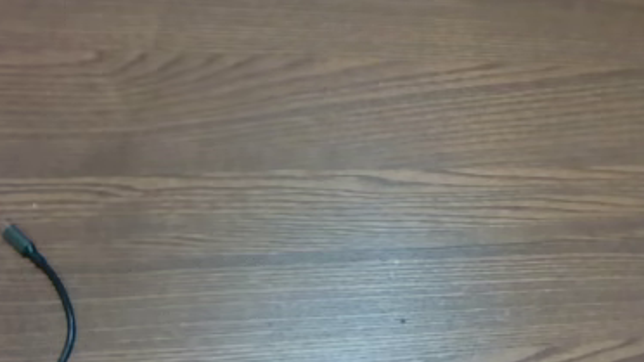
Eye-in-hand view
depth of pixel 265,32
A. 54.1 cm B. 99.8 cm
A
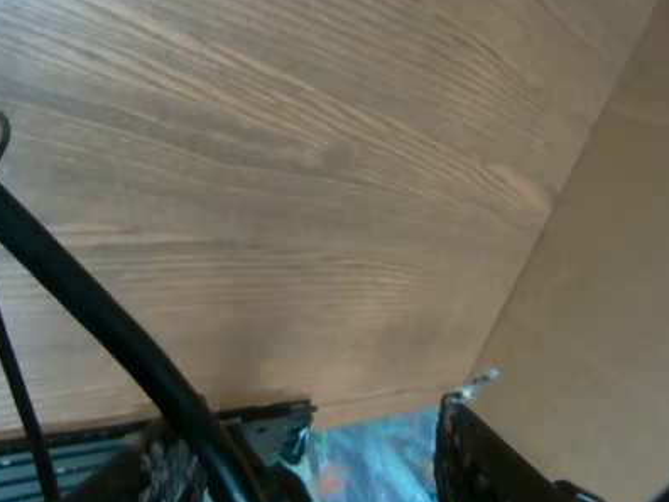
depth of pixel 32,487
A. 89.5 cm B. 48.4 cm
B
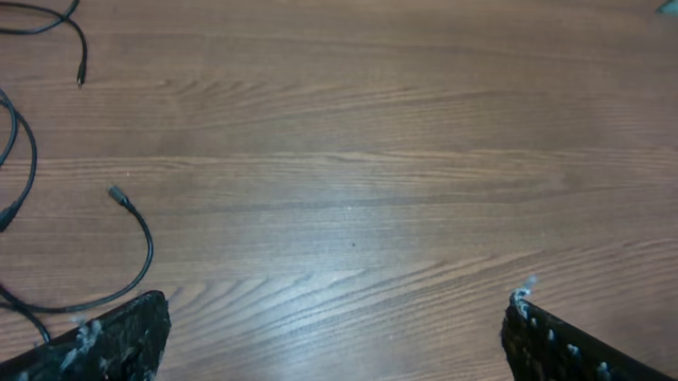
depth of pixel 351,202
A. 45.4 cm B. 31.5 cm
A
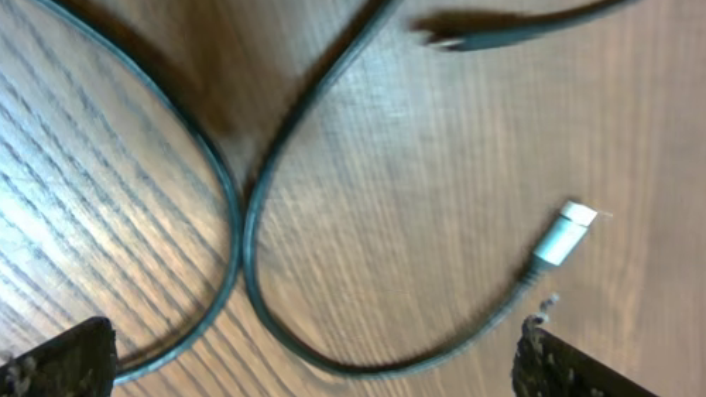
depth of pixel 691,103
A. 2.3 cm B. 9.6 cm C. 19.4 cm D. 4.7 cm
C
